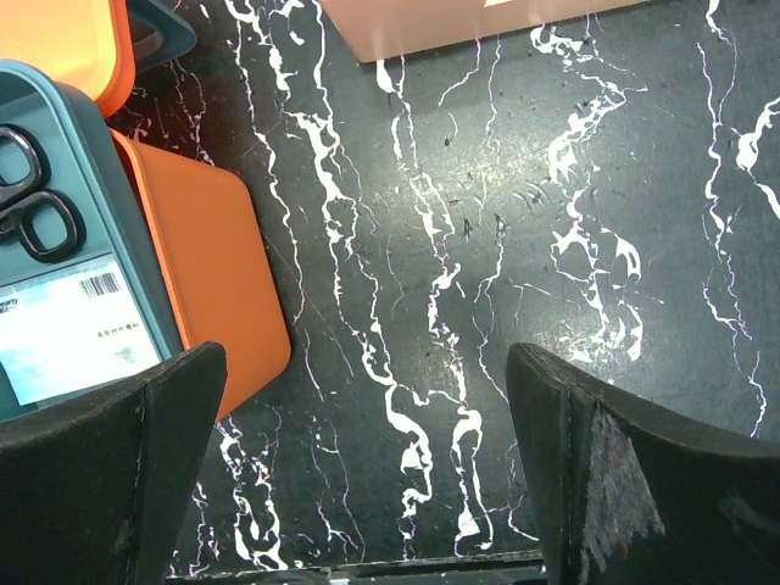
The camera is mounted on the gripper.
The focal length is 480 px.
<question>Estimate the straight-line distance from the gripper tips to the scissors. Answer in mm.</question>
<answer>About 184 mm</answer>
